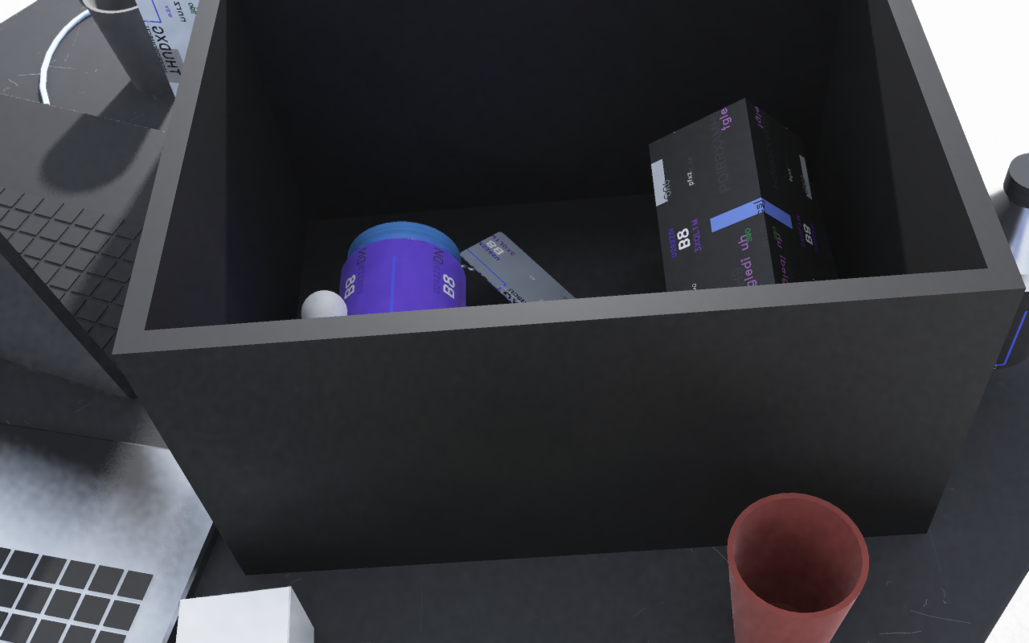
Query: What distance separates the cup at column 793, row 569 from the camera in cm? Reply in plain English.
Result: Looks like 61.0 centimeters.
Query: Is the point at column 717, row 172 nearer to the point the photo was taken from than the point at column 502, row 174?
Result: Yep
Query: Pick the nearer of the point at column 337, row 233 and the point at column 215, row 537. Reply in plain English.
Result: That would be the point at column 215, row 537.
